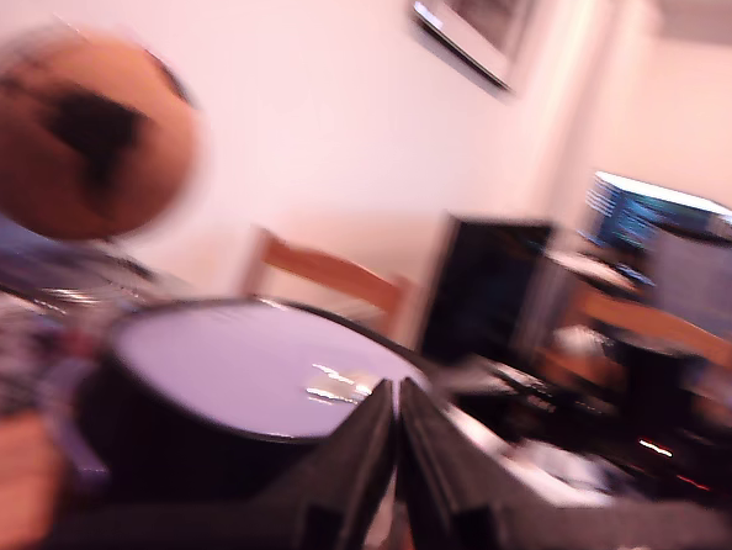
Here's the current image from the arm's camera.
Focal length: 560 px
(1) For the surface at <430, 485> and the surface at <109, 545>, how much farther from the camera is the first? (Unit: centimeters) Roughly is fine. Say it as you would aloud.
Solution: three centimetres
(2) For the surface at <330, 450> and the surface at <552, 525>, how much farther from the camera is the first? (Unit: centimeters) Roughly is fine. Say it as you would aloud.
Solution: four centimetres
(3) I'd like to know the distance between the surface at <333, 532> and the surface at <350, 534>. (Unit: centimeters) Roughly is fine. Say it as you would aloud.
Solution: one centimetre
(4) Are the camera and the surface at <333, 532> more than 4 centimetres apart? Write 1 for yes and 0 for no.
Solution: 1
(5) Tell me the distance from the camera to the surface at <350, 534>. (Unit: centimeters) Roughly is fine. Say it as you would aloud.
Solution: eight centimetres
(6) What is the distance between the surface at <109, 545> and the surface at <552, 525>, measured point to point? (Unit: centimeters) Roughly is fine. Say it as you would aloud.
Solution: four centimetres
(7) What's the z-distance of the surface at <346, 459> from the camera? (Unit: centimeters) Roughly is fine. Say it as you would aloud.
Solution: nine centimetres
